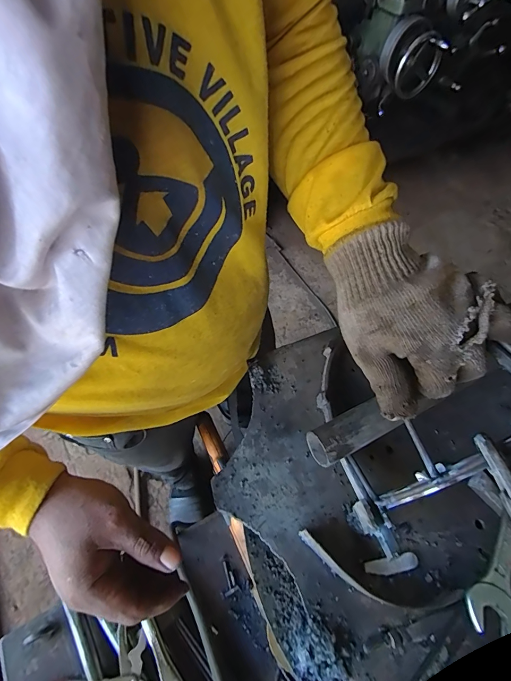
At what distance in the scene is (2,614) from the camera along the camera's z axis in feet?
2.89

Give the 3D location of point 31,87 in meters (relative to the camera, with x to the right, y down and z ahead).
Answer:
(-0.065, -0.073, 0.102)

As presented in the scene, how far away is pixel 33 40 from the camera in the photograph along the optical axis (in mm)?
95

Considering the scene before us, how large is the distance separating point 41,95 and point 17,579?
122.5 cm

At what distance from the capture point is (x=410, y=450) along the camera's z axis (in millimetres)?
346

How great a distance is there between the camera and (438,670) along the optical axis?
0.795 ft

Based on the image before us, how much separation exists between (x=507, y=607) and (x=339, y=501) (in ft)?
0.44

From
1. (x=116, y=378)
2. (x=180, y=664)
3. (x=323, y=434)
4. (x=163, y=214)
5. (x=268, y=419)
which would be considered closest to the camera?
(x=163, y=214)

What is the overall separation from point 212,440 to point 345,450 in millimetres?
365

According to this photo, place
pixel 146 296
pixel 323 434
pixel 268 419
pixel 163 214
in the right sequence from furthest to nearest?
pixel 268 419, pixel 323 434, pixel 146 296, pixel 163 214

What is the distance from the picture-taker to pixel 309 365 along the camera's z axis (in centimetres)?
38.6

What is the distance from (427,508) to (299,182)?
0.30 m

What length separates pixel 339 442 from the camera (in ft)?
0.97

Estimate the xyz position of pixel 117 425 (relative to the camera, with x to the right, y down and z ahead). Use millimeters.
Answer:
(-144, 89, 369)

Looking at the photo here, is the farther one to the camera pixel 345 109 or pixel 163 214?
pixel 345 109

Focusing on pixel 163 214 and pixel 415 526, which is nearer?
pixel 163 214

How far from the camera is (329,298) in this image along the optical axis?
1.55m

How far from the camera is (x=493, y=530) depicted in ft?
1.03

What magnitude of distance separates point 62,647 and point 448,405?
0.59m

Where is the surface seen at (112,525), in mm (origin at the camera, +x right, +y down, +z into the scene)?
(-104, 134, 258)

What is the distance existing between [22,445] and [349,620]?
29.4 centimetres

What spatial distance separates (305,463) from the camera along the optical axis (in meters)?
0.33

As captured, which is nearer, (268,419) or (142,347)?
(142,347)
